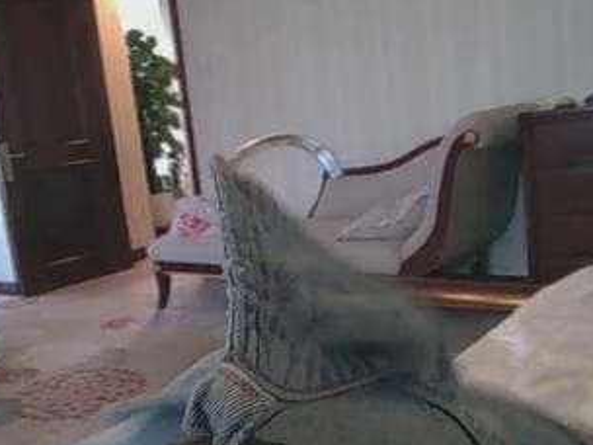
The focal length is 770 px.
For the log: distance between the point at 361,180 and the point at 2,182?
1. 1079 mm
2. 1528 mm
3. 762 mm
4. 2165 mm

4. 2165 mm

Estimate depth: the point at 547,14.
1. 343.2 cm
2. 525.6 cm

1. 343.2 cm

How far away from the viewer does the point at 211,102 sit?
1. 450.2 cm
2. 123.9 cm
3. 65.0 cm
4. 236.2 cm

1. 450.2 cm

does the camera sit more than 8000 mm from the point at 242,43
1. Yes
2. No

2. No

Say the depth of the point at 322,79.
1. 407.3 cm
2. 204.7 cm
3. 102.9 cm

1. 407.3 cm

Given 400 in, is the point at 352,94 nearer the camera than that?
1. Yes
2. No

1. Yes

